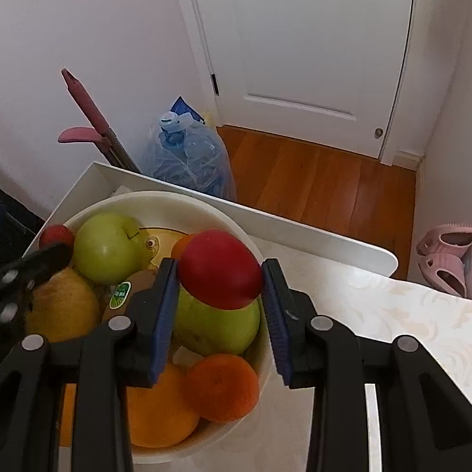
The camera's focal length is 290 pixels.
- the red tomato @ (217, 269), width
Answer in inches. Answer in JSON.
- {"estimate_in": 1.4}
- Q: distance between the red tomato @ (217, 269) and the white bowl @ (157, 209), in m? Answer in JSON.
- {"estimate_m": 0.128}
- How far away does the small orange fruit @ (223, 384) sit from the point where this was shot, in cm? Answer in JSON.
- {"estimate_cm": 11.9}
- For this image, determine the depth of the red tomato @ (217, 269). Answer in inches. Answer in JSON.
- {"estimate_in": 4.3}
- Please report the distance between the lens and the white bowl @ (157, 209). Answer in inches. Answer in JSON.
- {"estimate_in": 8.9}
